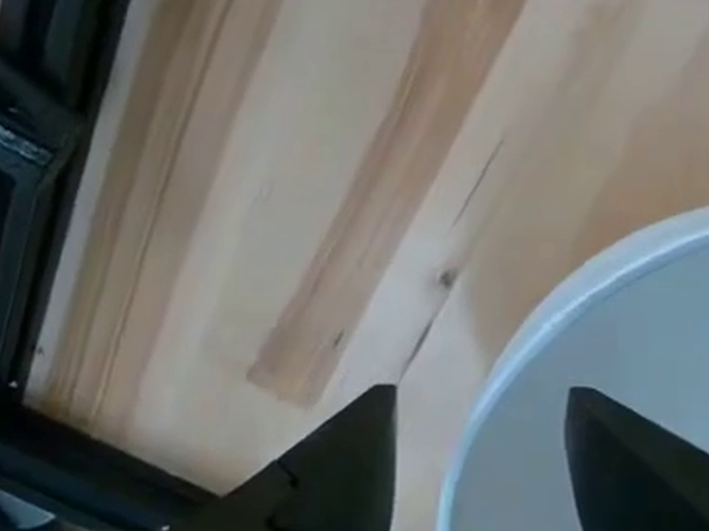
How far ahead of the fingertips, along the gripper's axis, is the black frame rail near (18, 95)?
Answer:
About 6.9cm.
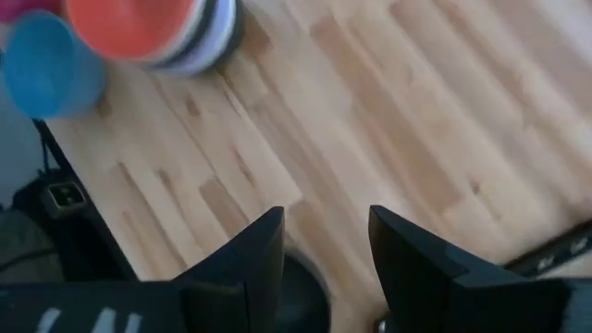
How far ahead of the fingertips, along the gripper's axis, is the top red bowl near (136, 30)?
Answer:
About 23.1cm.
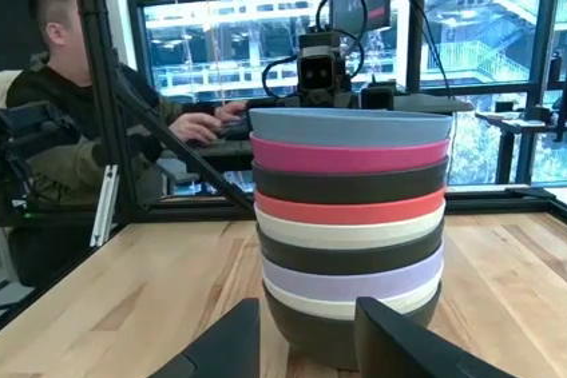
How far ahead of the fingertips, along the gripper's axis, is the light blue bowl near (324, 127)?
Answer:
About 18.1cm.
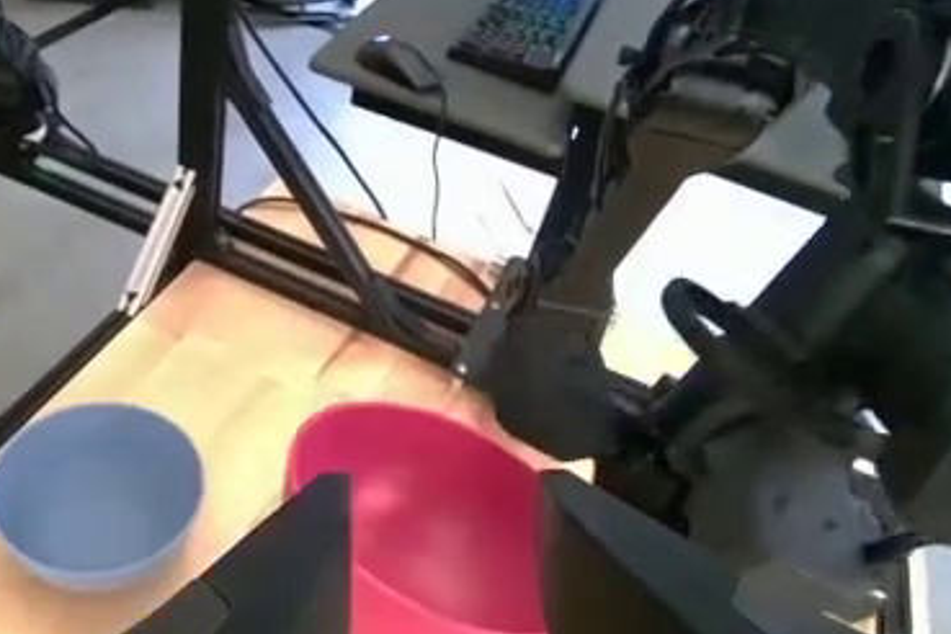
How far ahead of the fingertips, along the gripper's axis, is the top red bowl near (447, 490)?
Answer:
About 27.4cm.
